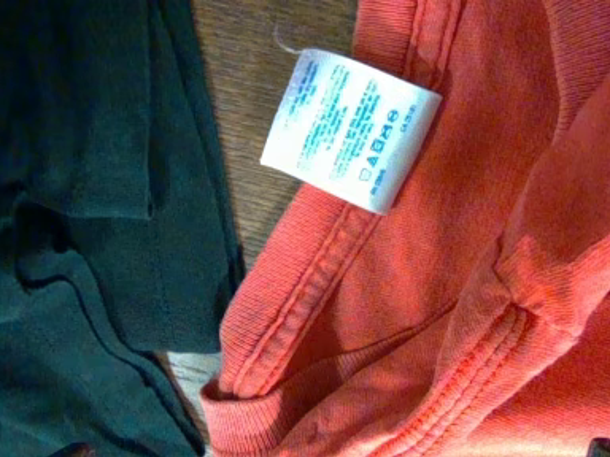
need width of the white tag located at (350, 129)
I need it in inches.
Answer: 1.4 inches
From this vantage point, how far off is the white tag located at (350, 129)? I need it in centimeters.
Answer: 13.0 centimeters
